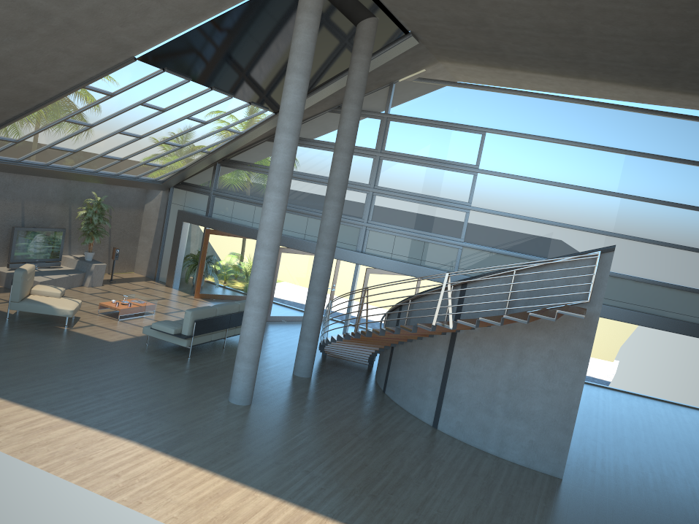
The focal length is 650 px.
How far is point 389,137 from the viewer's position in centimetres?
1597

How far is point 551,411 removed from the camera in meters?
9.92

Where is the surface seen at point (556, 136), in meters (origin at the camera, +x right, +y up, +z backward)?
(4.74, 2.87, -14.83)

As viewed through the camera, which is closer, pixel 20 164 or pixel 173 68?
pixel 173 68

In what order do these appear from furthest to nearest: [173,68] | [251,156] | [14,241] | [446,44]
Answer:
[251,156], [14,241], [446,44], [173,68]

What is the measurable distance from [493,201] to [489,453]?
6.70 m

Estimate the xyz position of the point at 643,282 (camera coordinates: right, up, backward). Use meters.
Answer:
(6.59, -0.45, -14.56)

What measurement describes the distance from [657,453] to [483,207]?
636 cm

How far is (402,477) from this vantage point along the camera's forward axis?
8.86m

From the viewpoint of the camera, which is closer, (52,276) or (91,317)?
(91,317)

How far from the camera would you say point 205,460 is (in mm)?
8236

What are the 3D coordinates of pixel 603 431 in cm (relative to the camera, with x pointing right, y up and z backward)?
(500, -334, -1278)

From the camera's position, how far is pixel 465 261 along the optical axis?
50.8 ft

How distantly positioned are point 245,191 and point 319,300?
6459 millimetres

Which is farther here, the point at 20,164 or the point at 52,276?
the point at 52,276

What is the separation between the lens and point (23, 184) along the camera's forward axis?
15.8m

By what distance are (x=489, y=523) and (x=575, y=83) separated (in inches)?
421

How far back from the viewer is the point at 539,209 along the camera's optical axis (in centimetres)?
1498

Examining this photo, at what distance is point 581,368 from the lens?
32.0ft

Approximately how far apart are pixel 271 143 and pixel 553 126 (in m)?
7.26

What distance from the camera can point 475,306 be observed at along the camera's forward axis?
1066 cm

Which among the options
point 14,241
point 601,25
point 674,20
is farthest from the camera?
point 14,241

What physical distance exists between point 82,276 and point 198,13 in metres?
9.15
